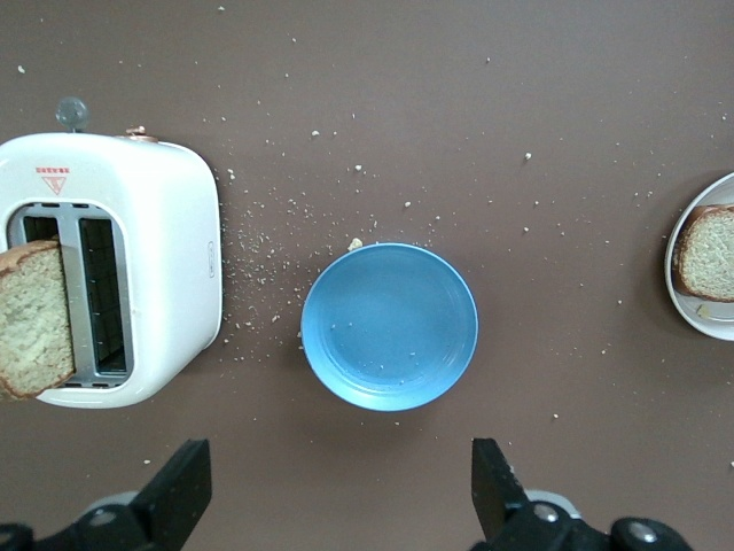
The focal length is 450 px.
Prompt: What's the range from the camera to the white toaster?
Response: By my estimate, the white toaster is 33.0 centimetres from the camera.

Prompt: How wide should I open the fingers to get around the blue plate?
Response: Edge to edge, the blue plate spans 19.6 centimetres.

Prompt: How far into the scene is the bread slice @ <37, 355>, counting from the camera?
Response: Looking through the camera, the bread slice @ <37, 355> is about 32.5 centimetres away.

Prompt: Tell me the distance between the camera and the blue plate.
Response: The scene depth at the blue plate is 51.7 centimetres.

